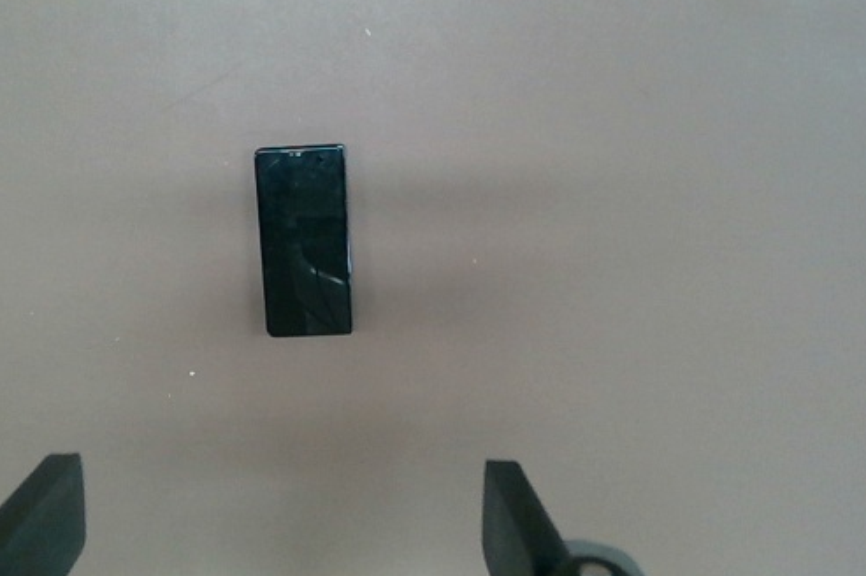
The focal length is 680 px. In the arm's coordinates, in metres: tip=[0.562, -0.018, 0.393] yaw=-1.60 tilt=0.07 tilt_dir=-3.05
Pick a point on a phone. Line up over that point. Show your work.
Phone: at (301, 180)
Where the gripper would land: (311, 212)
Error right in the picture ≈ -0.008 m
Error up in the picture ≈ 0.026 m
Picture right, in the arm's axes = (cos(yaw), sin(yaw)) = (cos(-1.60), sin(-1.60)) = (-0.029, -1.000)
Picture up, in the arm's axes = (-sin(yaw), cos(yaw)) = (1.000, -0.029)
Move = error right · picture right + error up · picture up = -0.008 · (-0.029, -1.000) + 0.026 · (1.000, -0.029) = (0.026, 0.007) m
New position = tip + move = (0.562, -0.018) + (0.026, 0.007) = (0.588, -0.011) m
Distance to move = √(0.026² + 0.007²) = 0.027 m
Lined up before moving (within 0.02 m)? 0.027 ≥ 0.02, so no
